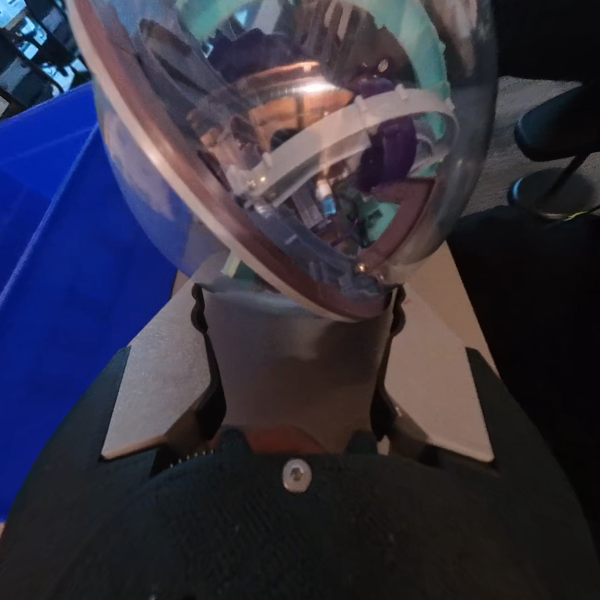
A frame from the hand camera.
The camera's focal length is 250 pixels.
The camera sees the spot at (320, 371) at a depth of sixteen centimetres.
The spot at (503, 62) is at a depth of twenty-one centimetres.
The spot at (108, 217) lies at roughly seventeen centimetres from the camera.
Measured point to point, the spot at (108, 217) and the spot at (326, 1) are seventeen centimetres apart.
